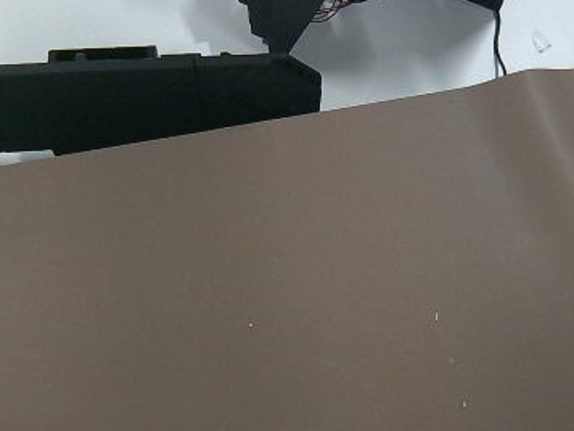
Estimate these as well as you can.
The spot at (2, 190) sits 0.619 m from the camera.
The 3D distance between the spot at (438, 299) and the spot at (285, 344) comes to 0.127 m.
The distance from the camera to the spot at (285, 344) comes out to 0.571 m.
The distance from the camera to the spot at (533, 155) is 0.646 m.
From where the picture was taken, the spot at (381, 127) is about 0.653 m away.
The spot at (274, 314) sits 0.581 m from the camera.
The estimated distance from the spot at (381, 127) to the spot at (2, 190) is 0.316 m.
